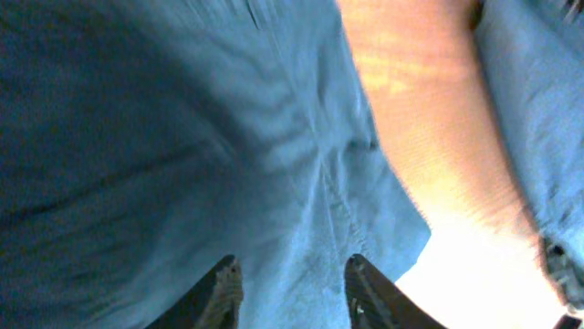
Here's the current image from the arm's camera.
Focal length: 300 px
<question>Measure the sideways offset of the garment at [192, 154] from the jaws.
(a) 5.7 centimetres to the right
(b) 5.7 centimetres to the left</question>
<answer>(b) 5.7 centimetres to the left</answer>
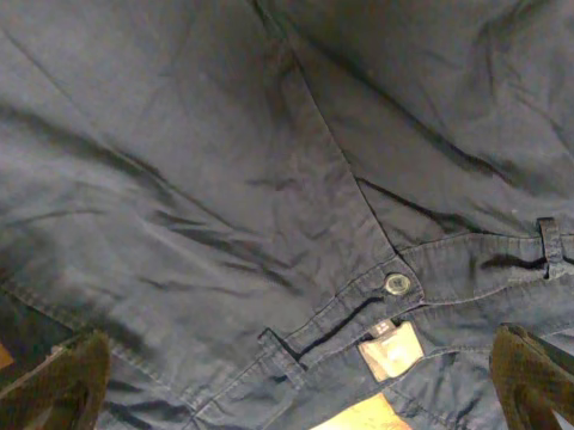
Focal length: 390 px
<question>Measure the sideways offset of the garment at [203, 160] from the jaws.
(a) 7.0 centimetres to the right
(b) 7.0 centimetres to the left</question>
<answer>(b) 7.0 centimetres to the left</answer>
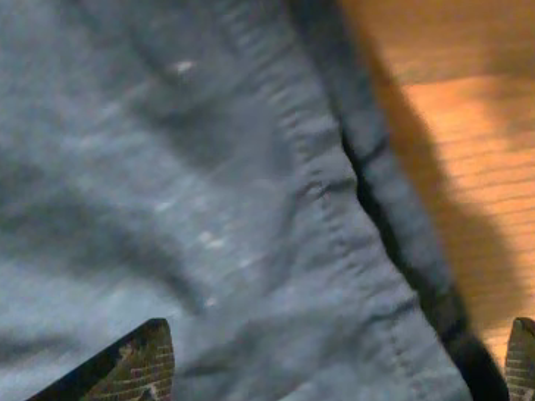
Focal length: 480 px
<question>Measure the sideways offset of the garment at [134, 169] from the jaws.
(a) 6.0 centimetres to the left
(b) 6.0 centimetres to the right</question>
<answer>(a) 6.0 centimetres to the left</answer>
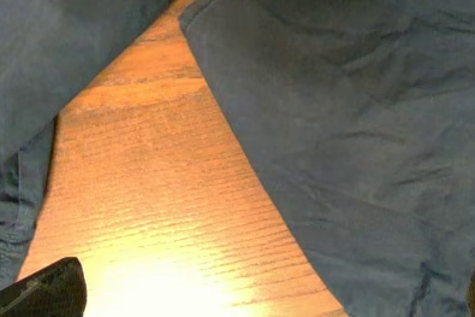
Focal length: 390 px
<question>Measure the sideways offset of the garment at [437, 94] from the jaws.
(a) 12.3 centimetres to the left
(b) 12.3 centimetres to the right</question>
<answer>(b) 12.3 centimetres to the right</answer>
